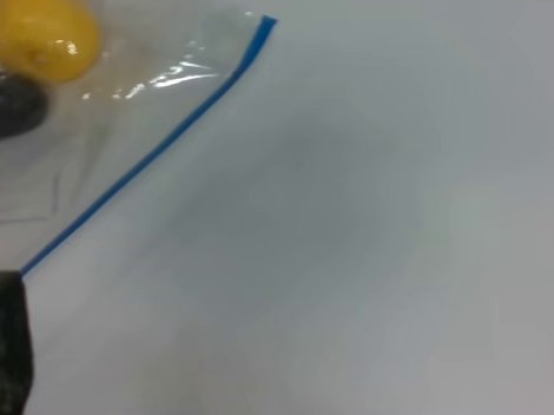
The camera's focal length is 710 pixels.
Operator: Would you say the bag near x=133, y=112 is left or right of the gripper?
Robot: left
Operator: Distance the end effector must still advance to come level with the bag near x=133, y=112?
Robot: 0.385 m
